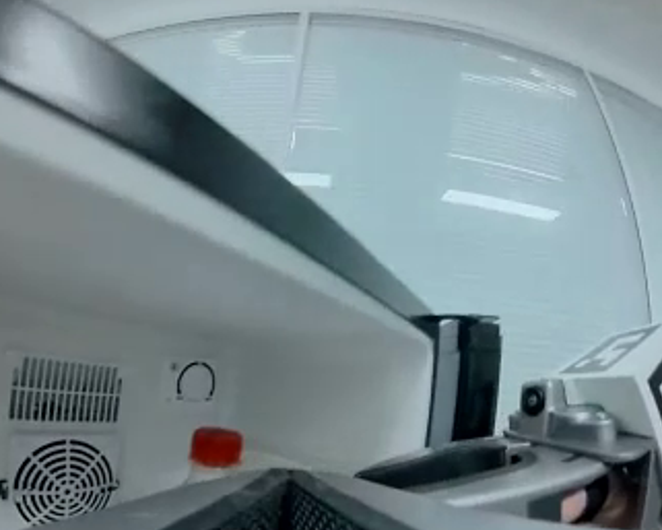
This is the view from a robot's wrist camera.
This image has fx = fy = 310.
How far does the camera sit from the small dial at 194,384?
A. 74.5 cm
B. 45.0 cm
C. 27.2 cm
C. 27.2 cm
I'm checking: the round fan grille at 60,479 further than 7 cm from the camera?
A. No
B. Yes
B. Yes
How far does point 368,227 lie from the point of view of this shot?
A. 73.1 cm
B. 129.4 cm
A. 73.1 cm
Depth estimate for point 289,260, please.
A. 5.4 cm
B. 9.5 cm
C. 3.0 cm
B. 9.5 cm
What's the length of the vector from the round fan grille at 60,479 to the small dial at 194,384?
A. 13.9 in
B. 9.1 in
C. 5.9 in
C. 5.9 in
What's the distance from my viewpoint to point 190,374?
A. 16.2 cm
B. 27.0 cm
B. 27.0 cm
